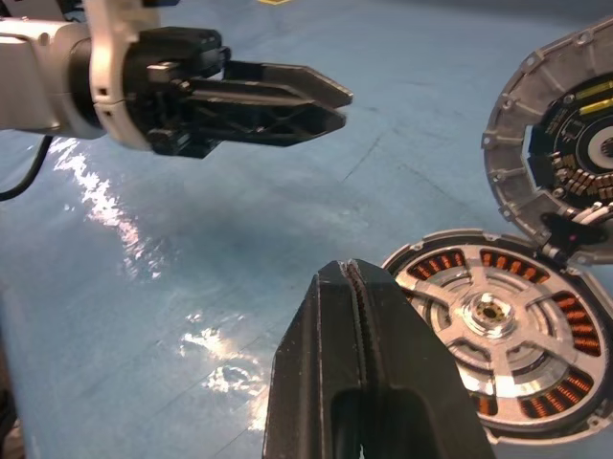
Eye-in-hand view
Query: Does the camera see point (x=576, y=211) from a shorter distance than point (x=284, y=345)? Return JSON.
Result: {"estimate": false}
Query: Guess how far the spoked rotor at (x=488, y=311) is from the lens. Answer in centimeters. Return JSON.
Result: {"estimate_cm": 15.0}
Query: Camera distance of point (x=48, y=319)? Answer in centimeters. Return JSON.
Result: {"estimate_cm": 21.5}
Query: Report the depth value at point (x=496, y=363). Answer in centimeters. Return JSON.
Result: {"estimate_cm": 13.6}
Query: I wonder if point (x=170, y=180) is further away from the camera than point (x=177, y=398). Return JSON.
Result: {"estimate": true}
Query: If I'm looking through this camera, how far away is point (x=369, y=270)? Answer in centimeters. Return JSON.
Result: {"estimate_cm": 8.8}
Query: Now find how far the spoked rotor at (x=488, y=311) is from point (x=177, y=398). Answer in centimeters. Return JSON.
Result: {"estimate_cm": 14.1}
